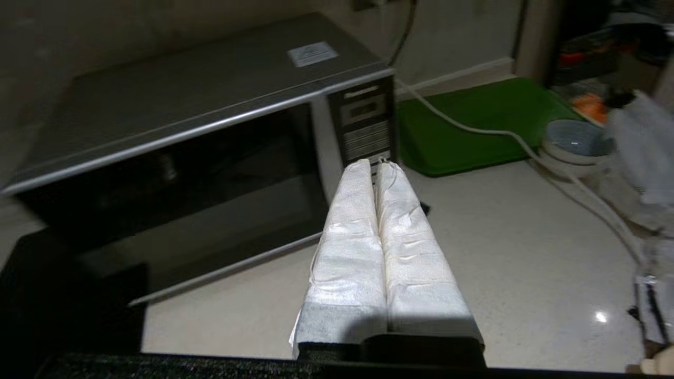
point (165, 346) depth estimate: 49.2 cm
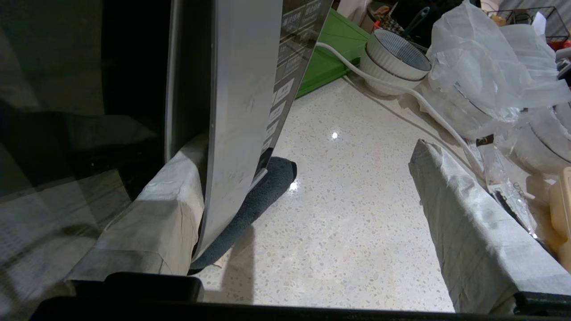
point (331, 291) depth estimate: 26.4 cm
